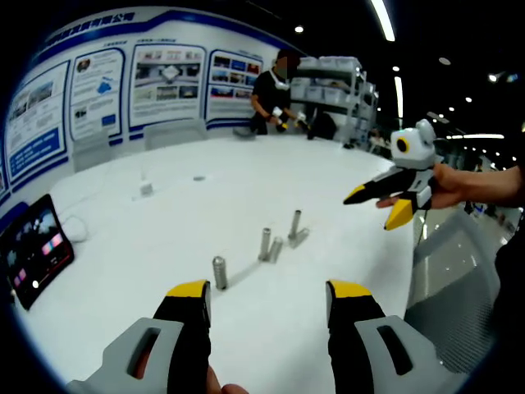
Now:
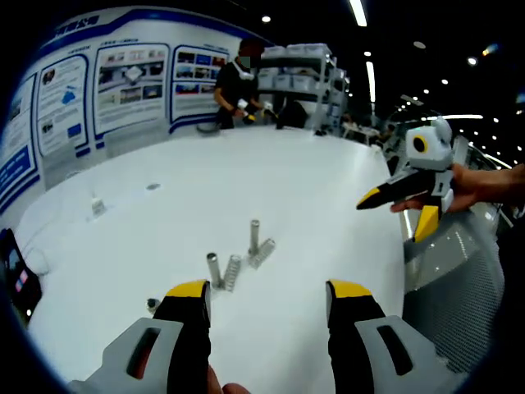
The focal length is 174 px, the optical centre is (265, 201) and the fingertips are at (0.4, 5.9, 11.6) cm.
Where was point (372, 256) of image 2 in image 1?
[385, 256]
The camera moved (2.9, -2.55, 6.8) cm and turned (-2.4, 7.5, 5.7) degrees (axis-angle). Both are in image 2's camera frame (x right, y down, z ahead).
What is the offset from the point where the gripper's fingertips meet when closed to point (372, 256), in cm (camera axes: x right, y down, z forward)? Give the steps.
Match in image 1: (385, 256)
Lens distortion: too large to triangulate
Depth by eye ≈ 25.2 cm
Right of the camera ≈ 18.8 cm
Down from the camera ≈ 9.7 cm
Offset = (right, down, depth) - fingertips = (18.8, 9.7, 25.2) - (0.4, 5.9, 11.6) = (18.4, 3.8, 13.6) cm
Between the fingers? no
